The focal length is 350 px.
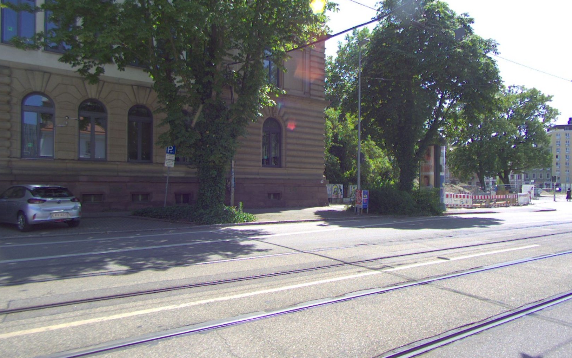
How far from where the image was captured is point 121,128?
1729 cm

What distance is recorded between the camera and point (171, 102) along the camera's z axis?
1346 centimetres

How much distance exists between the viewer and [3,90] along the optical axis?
14.6m

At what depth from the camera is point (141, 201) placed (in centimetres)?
1792

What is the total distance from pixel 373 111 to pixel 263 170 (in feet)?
24.2

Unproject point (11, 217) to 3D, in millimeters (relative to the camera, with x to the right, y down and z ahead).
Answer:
(-8758, 1182, 10688)

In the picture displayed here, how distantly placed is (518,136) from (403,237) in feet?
218

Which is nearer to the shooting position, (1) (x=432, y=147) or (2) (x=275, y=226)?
(2) (x=275, y=226)

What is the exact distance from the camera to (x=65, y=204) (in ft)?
36.7

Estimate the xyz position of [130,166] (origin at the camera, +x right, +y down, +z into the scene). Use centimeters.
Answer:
(-805, -60, 1754)

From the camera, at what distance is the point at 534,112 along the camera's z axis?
6801 cm

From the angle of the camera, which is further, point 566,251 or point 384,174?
point 384,174

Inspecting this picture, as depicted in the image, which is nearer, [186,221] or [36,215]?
[36,215]

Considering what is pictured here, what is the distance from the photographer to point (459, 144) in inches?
2769

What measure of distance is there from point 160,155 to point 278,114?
7.78 meters

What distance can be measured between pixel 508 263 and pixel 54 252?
977 cm

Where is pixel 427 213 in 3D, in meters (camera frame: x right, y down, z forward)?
(7.93, 1.88, 19.71)

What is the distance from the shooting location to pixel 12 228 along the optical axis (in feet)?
37.5

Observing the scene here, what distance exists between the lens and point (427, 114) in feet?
69.1

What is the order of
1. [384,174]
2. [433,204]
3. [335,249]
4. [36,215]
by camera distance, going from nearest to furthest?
[335,249]
[36,215]
[433,204]
[384,174]

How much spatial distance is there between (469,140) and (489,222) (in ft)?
194

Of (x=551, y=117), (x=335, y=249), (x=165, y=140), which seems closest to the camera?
(x=335, y=249)

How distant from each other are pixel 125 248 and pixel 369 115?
53.1ft
